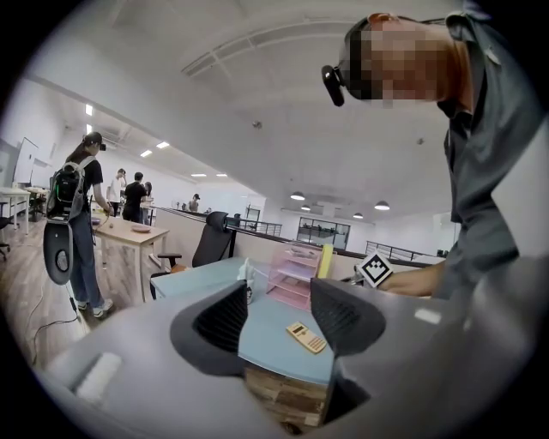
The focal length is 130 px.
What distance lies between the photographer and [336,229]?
641.4 cm

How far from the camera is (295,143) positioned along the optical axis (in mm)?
3193

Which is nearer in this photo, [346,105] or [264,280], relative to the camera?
[264,280]

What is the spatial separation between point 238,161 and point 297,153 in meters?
1.69

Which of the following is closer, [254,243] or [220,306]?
[220,306]

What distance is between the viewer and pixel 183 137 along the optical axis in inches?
73.54

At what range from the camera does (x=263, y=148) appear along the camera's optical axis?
3731mm

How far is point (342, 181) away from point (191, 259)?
16.073 feet

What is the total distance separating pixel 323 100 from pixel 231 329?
301.1 cm

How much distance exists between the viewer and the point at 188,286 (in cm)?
53.5

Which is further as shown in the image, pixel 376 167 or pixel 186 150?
pixel 376 167

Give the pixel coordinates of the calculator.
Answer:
(306, 337)

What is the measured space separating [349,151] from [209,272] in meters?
3.83

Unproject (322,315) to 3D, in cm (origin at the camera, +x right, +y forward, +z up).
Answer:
(3.2, 7.2, -6.7)

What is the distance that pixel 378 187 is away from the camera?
392.8 centimetres

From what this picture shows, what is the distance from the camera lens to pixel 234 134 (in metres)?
2.79

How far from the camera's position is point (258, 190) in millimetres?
4610

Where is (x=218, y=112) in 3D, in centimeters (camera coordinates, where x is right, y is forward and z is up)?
(-123.4, 219.4, 224.8)
